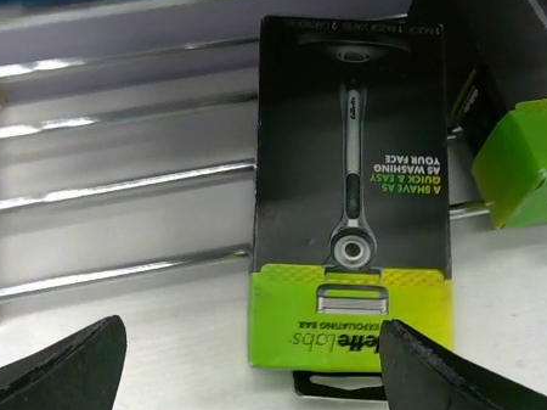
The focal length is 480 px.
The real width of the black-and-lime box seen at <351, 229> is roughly 0.10 m.
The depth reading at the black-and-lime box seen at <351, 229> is 0.23 m.
